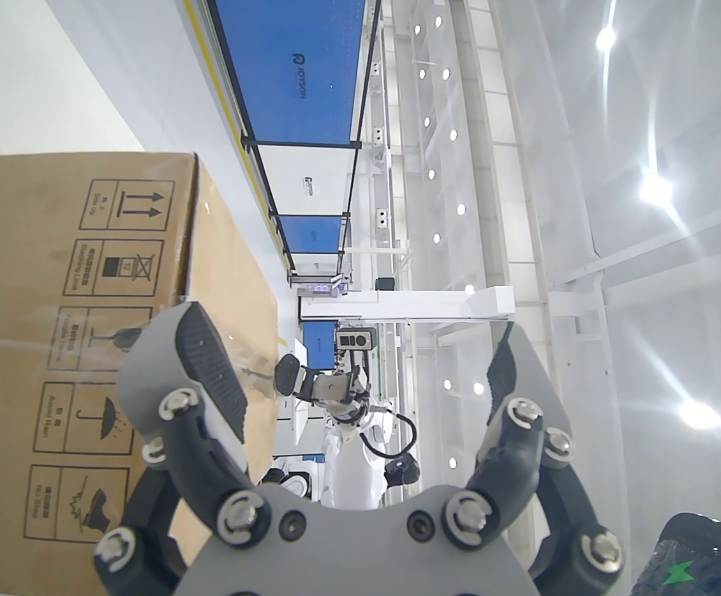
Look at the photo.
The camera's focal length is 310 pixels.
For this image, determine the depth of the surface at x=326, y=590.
Around 5 cm.
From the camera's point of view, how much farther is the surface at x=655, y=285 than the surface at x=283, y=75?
Around 111 cm.
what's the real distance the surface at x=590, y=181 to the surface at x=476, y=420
Around 477 cm.
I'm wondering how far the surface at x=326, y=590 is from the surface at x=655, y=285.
Around 487 cm.
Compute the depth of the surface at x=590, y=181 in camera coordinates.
Around 446 cm.
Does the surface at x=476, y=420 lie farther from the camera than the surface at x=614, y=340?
Yes.
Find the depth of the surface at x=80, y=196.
Around 17 cm.
